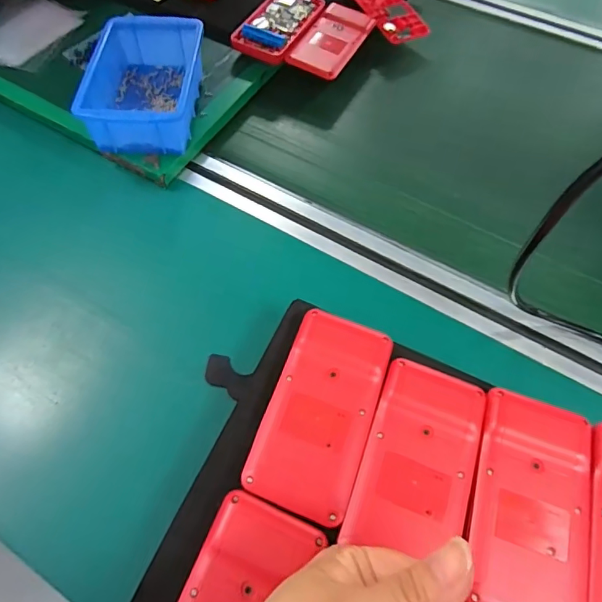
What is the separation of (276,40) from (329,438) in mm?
422

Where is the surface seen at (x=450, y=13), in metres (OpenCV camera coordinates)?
(0.189, -0.365, 0.560)

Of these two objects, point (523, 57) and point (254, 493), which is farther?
point (523, 57)

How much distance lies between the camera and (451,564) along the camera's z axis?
19.2 cm

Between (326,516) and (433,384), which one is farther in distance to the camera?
(433,384)

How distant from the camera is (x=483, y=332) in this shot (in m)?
0.385

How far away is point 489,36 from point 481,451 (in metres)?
0.495

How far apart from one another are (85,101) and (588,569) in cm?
49.0

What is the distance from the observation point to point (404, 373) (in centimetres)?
30.1

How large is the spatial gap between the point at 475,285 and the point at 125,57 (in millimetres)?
423

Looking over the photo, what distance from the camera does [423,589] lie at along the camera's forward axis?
0.190 meters

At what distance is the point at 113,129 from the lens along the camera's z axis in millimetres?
392

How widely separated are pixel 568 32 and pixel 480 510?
57.2cm

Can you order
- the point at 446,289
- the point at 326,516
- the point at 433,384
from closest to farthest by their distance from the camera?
1. the point at 326,516
2. the point at 433,384
3. the point at 446,289

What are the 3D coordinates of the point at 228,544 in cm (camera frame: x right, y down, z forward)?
(-4.0, 13.0, 25.9)

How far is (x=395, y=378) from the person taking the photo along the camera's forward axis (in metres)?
0.300

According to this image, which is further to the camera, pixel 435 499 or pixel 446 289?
pixel 446 289

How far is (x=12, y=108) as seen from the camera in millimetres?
449

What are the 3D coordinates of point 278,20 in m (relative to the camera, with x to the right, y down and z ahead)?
(-0.026, -0.324, 0.501)

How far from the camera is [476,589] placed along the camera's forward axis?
25.8 centimetres

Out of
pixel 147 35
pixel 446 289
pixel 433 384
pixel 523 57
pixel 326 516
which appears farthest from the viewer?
pixel 523 57

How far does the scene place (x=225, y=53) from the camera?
0.497 meters

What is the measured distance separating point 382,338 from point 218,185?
0.768 ft
